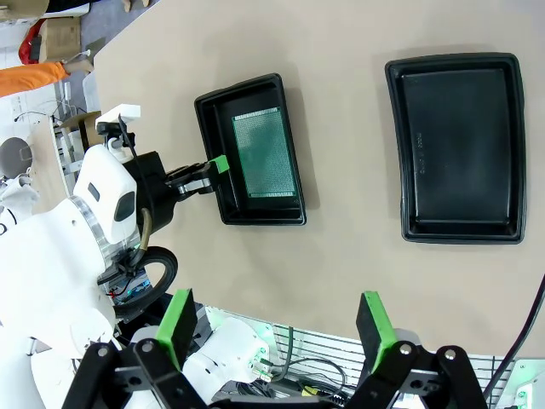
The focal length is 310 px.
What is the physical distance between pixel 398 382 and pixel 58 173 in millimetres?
1623

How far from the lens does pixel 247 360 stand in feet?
2.374

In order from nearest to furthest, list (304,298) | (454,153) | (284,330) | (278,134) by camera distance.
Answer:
(454,153), (278,134), (304,298), (284,330)

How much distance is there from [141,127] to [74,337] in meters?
0.414

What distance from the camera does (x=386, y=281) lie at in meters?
0.376

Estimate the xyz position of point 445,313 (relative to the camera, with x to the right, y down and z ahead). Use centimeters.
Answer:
(22.8, 13.3, 34.1)

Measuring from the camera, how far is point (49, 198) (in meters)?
1.444

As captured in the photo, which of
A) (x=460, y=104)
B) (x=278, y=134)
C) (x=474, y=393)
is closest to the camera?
(x=474, y=393)

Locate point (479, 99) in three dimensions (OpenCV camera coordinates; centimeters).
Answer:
(21.0, -11.5, 24.4)

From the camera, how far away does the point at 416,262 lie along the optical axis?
344 mm

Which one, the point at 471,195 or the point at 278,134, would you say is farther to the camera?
the point at 278,134

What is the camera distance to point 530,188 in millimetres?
241

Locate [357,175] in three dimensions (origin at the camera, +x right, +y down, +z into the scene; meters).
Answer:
(0.101, -0.044, 0.350)

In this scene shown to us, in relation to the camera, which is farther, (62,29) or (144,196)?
(62,29)

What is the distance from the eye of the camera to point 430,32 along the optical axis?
0.247 meters

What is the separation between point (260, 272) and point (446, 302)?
290 millimetres

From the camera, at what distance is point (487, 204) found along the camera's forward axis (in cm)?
27.3

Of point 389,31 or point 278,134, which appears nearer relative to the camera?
point 389,31

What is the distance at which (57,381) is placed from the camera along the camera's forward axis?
1.969 meters

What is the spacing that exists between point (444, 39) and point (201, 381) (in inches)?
30.30

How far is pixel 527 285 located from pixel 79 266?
1.610 ft

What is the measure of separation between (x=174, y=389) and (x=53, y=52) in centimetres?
290.9

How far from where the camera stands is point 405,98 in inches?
11.13
